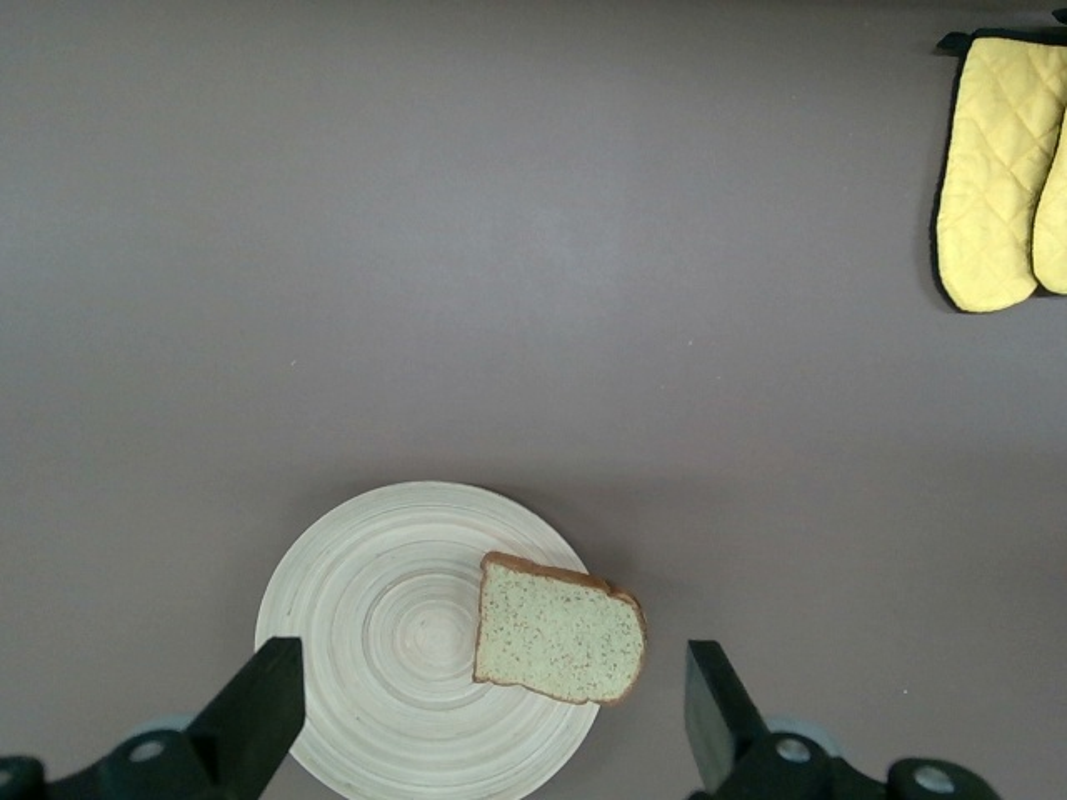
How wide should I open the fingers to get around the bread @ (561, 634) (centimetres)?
12.8 centimetres.
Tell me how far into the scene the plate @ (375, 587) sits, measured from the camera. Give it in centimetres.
54.3 centimetres.
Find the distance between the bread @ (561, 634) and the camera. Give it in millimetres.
493 millimetres.
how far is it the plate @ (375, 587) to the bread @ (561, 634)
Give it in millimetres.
163 millimetres.
